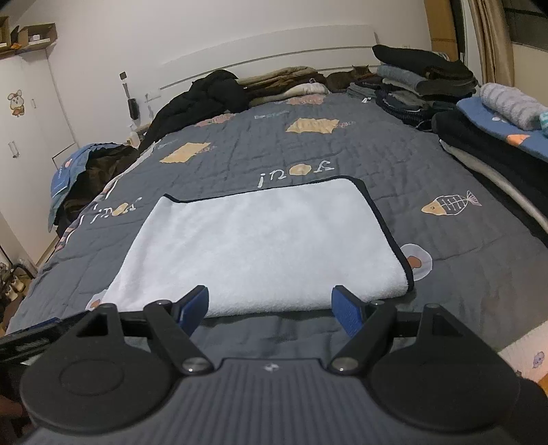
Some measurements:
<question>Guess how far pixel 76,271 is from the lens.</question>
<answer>48.3 cm.</answer>
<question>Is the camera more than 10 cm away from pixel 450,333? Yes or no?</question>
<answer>No</answer>
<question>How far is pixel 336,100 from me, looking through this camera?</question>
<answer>Around 121.4 cm.</answer>
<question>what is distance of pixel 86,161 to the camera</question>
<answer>Close to 97.2 cm.</answer>
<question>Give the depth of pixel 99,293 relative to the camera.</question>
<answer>That's 40.5 cm.</answer>
